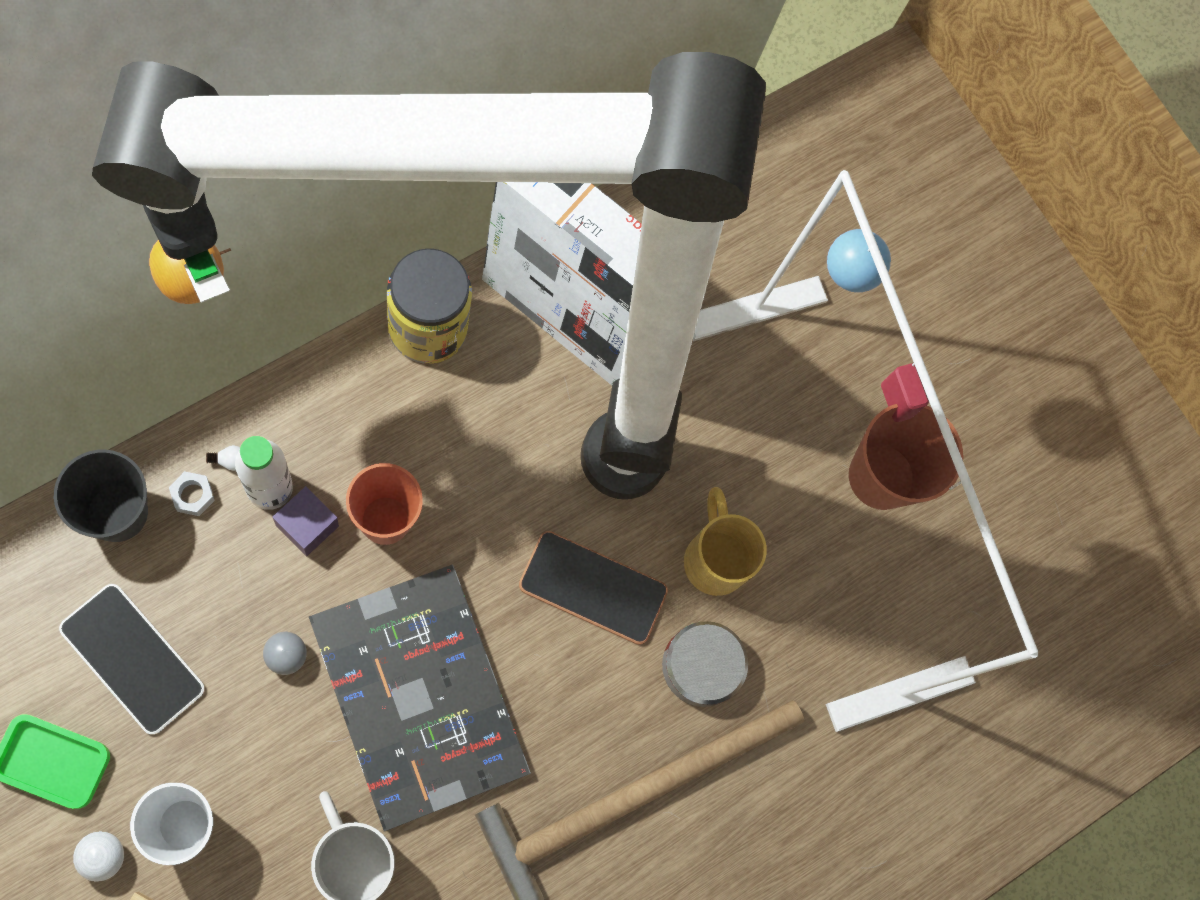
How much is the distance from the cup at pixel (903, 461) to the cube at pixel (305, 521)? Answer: 0.59 m
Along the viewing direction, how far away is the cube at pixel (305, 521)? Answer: 1.55 m
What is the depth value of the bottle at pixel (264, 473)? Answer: 1.48 m
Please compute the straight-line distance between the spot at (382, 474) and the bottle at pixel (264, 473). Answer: 0.12 m
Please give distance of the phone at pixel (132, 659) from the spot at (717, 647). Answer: 0.59 m
